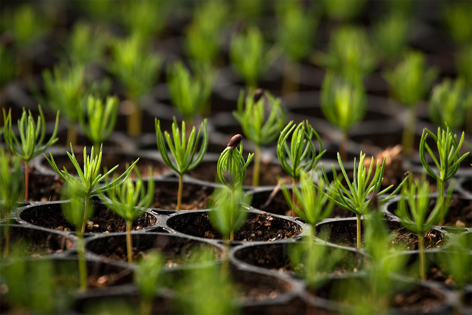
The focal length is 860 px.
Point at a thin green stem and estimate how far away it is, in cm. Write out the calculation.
Position in the image: (421, 257)
Opposite edges: (420, 234), (423, 279)
Span in the image = √((423 - 420)² + (279 - 234)²) = 45 px
Physical span ≈ 1.6 cm
Distance from the camera = focal length × physical span / span in the image = 860 × 1.6 / 45 = 30.6 cm
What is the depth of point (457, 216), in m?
0.381
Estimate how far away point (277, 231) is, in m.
0.341
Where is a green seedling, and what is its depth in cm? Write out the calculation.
Position in the image: (77, 220)
Opposite edges: (72, 182), (84, 288)
Span in the image = √((84 - 72)² + (288 - 182)²) = 107 px
Physical span ≈ 3.7 cm
Distance from the camera = focal length × physical span / span in the image = 860 × 3.7 / 107 = 29.7 cm
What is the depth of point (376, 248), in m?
0.274
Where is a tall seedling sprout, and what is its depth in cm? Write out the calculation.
Position in the image: (259, 123)
Opposite edges: (258, 184), (259, 89)
Span in the image = √((259 - 258)² + (184 - 89)²) = 95 px
Physical span ≈ 4.2 cm
Distance from the camera = focal length × physical span / span in the image = 860 × 4.2 / 95 = 38.0 cm
